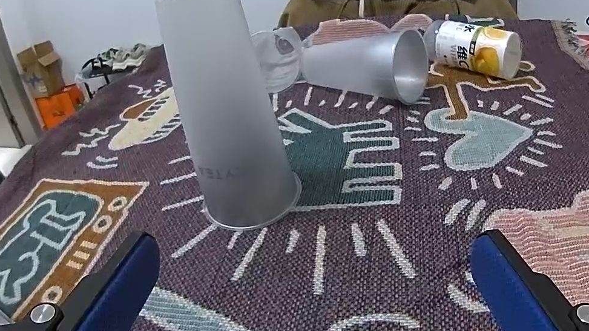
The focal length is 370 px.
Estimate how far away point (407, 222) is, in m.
0.257
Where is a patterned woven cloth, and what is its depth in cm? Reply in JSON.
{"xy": [349, 307], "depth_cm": 20.7}
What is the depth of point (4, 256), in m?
0.266
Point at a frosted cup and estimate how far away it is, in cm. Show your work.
Position in the image: (248, 184)
Edge pixels: (180, 114), (266, 92)
Span in the image = √((266 - 180)² + (114 - 92)²) = 89 px
Physical span ≈ 6.3 cm
Distance = focal length · physical span / span in the image = 370 · 6.3 / 89 = 26.2 cm
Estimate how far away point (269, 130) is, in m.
0.272
